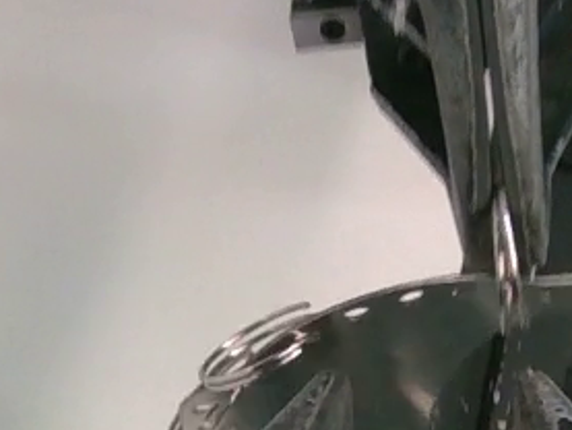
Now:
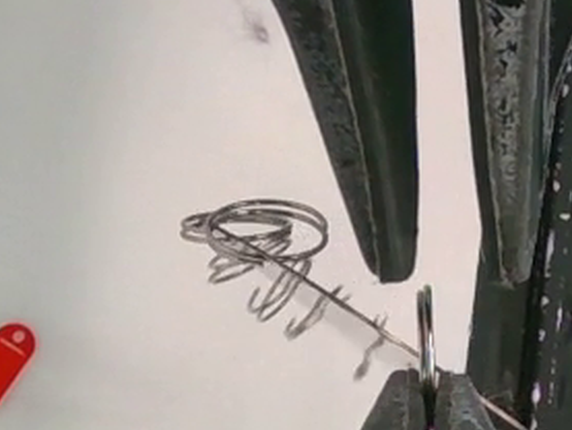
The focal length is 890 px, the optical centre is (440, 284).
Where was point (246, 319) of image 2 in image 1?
out of view
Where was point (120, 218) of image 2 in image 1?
[96, 385]
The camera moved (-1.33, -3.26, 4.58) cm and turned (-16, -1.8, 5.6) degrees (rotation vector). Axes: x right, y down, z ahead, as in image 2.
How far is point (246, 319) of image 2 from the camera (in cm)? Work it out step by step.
In image 1: out of view, so can't triangulate
Depth by eye ~ 46.3 cm
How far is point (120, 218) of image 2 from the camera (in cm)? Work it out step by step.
In image 1: (96, 385)
Lens distortion: small
Without the rotation = (96, 385) rotated by (16, 1.8, -5.6) degrees = (126, 167)
Parallax in y = 167 - 218 = -51 px
Pixels from centre = 167 - 284 = -117 px
Depth = (focal length * move down - pixels from centre * move ahead) / parallax = (890 * (-3.26) - (-117) * 4.58) / (-51) = (-2901.4 - (-535.86)) / (-51) = -2365.54 / (-51) = 46.4 cm
